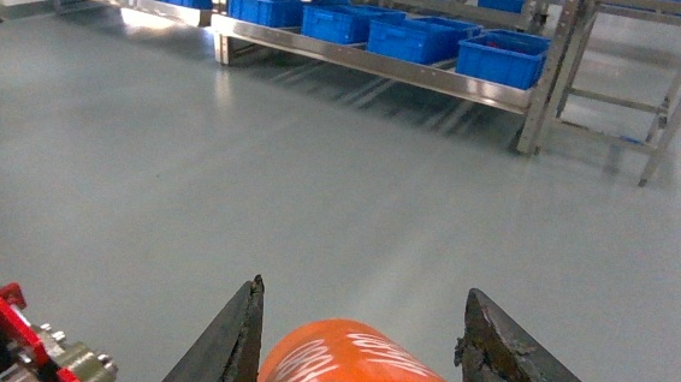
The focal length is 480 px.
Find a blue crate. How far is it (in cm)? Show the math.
Position in the image: (503, 57)
Endpoints: (460, 45), (543, 66)
Size in the image = √((543 − 460)² + (66 − 45)²) = 86 px
Real size ≈ 37.7 cm
Depth = focal length × real size ÷ size in the image = 480 × 37.7 ÷ 86 = 210.4 cm
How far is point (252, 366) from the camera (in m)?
0.08
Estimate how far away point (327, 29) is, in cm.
267.4
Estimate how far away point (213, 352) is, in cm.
7.4
